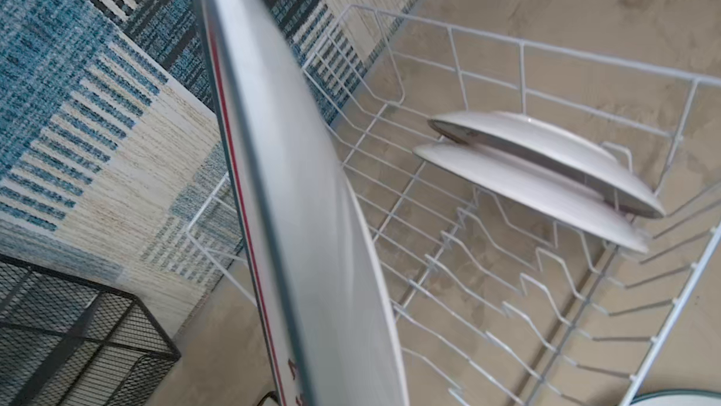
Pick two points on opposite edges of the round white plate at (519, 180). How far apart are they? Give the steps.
Real size ≈ 14.8 cm
Edge pixels: (435, 143), (640, 233)
Apparent size = √((640 - 435)² + (233 - 143)²) = 224 px
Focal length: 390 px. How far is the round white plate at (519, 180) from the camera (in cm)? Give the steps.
Depth = focal length · real size / apparent size = 390 · 14.8 / 224 = 25.8 cm
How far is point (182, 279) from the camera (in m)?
0.560
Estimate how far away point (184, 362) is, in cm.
54.2
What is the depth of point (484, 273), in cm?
41.8
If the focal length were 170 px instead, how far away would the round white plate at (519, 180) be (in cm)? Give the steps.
Depth = focal length · real size / apparent size = 170 · 14.8 / 224 = 11.2 cm
